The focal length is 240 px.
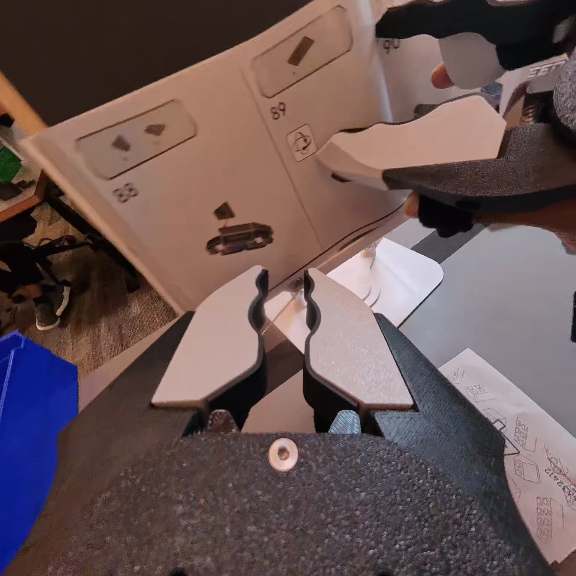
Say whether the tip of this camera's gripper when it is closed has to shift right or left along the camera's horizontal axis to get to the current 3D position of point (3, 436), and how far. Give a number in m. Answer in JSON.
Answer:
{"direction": "left", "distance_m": 0.278}

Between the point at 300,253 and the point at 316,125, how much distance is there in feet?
0.251

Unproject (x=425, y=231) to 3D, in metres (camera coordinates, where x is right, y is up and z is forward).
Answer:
(0.220, 0.091, 0.387)

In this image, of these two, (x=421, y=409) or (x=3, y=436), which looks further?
(x=3, y=436)

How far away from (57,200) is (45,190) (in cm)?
25.4

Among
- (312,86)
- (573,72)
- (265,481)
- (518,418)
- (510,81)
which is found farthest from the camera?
(518,418)

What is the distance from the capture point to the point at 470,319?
11.43 inches

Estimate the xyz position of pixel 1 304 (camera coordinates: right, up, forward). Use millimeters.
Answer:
(-2239, -125, 1888)

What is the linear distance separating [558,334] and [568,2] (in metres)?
0.298

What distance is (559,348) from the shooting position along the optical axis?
252mm

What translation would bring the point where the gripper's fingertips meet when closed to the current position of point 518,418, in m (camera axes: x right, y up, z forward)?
(0.211, -0.129, 0.077)

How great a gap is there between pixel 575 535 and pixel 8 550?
1.458 ft

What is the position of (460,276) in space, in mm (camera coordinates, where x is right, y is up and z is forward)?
(232, 15, 325)

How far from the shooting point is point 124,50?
0.107 m

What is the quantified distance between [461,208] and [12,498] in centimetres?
40.6

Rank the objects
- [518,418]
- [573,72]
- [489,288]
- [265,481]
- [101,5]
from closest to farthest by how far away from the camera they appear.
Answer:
[265,481] < [573,72] < [101,5] < [518,418] < [489,288]

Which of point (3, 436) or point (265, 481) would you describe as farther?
point (3, 436)

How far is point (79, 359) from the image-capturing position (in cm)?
135.9

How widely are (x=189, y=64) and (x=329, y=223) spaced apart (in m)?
0.111

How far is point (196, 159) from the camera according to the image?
0.127 metres

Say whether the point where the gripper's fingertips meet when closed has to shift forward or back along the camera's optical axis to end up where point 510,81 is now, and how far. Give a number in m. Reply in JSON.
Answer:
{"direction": "forward", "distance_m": 0.052}

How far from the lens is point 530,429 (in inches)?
8.44

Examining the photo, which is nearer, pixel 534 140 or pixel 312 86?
pixel 534 140

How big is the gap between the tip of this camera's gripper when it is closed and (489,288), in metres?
0.305

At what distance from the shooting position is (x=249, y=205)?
14.4cm

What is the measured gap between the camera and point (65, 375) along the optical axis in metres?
0.356

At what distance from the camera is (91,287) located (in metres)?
1.739
